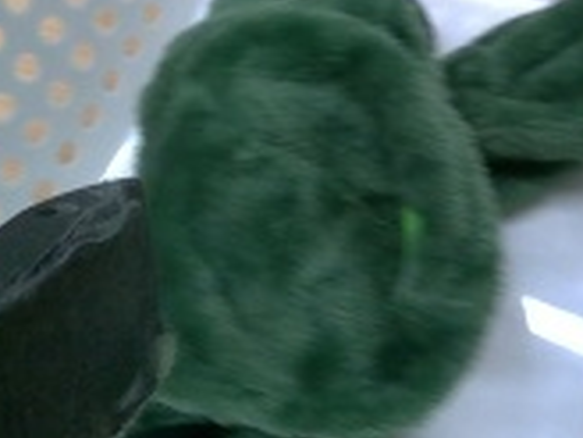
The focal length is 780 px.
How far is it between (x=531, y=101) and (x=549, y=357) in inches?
2.99

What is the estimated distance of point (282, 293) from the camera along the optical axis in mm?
201

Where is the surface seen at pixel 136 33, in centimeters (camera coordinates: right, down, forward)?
(-5.4, -6.7, 29.5)

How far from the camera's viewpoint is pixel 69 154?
0.285 m

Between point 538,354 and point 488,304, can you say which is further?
point 538,354

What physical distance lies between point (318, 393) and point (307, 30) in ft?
0.306

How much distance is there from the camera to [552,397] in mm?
211

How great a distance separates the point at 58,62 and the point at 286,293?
12.4 centimetres

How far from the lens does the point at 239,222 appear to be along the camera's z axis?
20.2 centimetres

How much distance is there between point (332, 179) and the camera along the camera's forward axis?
217mm

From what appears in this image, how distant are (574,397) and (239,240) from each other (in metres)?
0.101

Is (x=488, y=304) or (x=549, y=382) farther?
(x=549, y=382)

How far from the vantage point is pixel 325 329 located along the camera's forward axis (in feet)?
0.657

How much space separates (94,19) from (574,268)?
181 mm

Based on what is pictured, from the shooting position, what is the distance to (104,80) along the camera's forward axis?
290mm

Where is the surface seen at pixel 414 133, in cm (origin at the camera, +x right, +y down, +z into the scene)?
(3.1, -2.1, 19.1)

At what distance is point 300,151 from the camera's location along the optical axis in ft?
0.696

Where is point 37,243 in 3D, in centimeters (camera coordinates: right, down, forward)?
(-2.3, 0.2, 7.9)

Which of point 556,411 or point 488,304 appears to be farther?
point 556,411

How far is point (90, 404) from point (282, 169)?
132 mm

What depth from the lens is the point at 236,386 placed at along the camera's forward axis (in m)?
0.194
